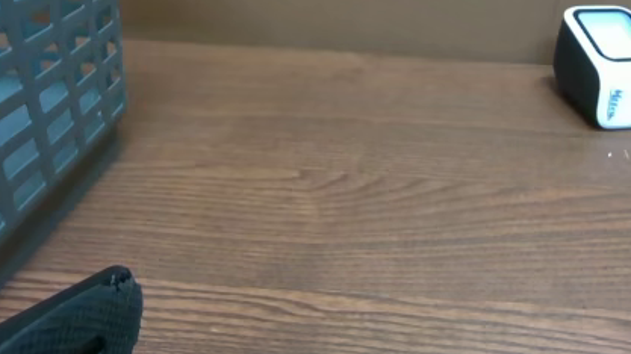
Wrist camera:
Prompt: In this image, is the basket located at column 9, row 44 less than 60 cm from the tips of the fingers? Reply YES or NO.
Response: YES

